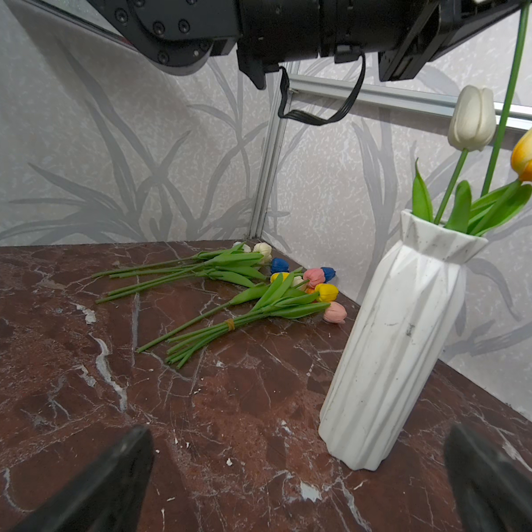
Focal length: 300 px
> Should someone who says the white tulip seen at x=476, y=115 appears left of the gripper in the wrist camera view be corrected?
Yes.
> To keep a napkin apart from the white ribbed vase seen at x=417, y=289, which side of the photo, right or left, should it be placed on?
Left.
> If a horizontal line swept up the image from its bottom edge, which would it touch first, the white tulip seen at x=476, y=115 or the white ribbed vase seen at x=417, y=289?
The white ribbed vase.
